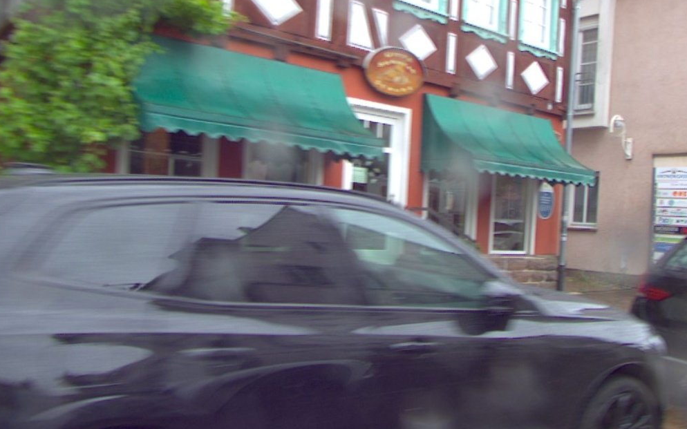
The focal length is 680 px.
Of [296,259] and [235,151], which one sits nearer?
[296,259]

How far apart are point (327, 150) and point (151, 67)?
2895 millimetres

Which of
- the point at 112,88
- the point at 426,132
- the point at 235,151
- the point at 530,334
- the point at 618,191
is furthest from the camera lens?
the point at 618,191

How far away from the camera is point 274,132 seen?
7560 millimetres

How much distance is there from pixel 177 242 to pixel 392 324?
3.12 feet

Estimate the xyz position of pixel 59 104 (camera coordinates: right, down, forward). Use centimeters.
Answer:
(-284, -106, 665)

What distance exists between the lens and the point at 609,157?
52.2ft

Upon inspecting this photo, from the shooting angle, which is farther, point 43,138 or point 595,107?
point 595,107

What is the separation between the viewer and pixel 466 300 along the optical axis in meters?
3.29

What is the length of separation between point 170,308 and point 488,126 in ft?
30.6

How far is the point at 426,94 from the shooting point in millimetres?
10423

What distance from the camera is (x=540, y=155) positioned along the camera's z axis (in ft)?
37.0

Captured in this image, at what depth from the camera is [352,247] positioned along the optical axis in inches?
118

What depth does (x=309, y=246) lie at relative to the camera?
291cm

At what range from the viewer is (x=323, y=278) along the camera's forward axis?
285 centimetres

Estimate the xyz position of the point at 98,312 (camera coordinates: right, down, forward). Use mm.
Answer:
(-852, 328, 2301)

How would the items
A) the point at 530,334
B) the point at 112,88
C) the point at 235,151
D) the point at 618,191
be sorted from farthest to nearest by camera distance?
the point at 618,191
the point at 235,151
the point at 112,88
the point at 530,334

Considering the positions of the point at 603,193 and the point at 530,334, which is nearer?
the point at 530,334

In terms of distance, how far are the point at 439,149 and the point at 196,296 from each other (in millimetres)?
7977

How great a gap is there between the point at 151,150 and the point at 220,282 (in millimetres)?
6464

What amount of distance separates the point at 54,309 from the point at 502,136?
32.3ft

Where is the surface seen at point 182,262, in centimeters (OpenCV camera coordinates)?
(-62, 18, 256)

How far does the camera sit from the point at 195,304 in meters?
2.48
